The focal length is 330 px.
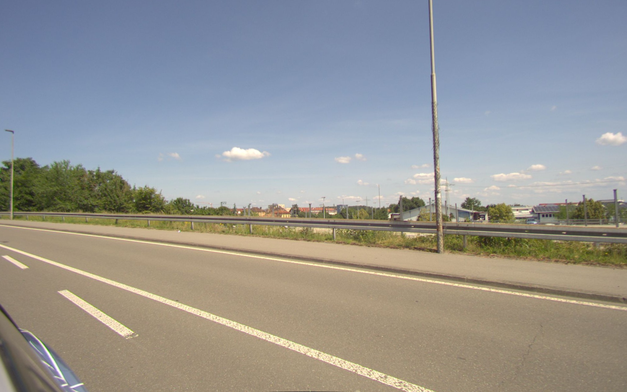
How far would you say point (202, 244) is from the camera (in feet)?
36.0

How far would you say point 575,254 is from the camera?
7.06m

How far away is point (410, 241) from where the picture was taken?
31.3ft

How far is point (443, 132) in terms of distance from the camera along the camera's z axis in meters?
8.32

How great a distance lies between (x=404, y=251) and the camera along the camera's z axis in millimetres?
8703

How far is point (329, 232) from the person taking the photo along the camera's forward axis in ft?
37.8

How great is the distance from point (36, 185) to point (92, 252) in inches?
1120

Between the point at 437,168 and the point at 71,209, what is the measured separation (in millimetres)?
34945

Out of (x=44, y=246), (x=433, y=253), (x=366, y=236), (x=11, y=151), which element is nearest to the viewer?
(x=433, y=253)

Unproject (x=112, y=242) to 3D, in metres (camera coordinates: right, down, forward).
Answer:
(-7.85, 1.85, 13.06)

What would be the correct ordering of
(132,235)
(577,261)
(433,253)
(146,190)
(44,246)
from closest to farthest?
(577,261) < (433,253) < (44,246) < (132,235) < (146,190)

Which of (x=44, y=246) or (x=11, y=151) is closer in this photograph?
(x=44, y=246)

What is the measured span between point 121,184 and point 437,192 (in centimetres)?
2743

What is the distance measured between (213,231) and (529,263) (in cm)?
1206

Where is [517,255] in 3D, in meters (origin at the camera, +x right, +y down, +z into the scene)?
(4.82, 1.35, 7.50)

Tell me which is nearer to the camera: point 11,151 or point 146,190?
point 146,190

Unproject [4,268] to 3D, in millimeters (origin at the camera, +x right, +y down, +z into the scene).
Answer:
(-7118, 1680, 7634)

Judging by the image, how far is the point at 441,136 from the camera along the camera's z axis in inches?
329

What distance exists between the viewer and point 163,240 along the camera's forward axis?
40.7 ft

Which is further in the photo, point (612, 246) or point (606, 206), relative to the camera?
point (606, 206)

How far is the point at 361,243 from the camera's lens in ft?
33.2

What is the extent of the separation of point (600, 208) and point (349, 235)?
87215mm

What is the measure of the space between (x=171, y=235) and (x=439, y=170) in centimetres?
1138
